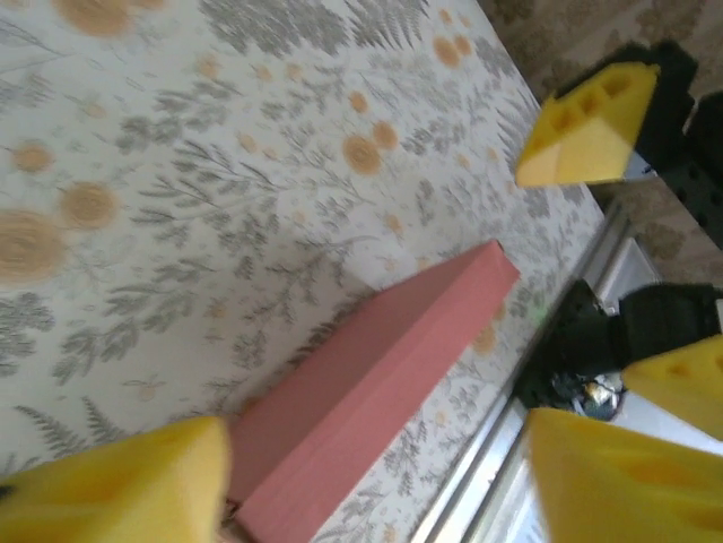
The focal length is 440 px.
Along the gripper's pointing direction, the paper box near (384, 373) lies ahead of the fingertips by 8.0 centimeters.
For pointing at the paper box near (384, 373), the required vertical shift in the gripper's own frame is down.
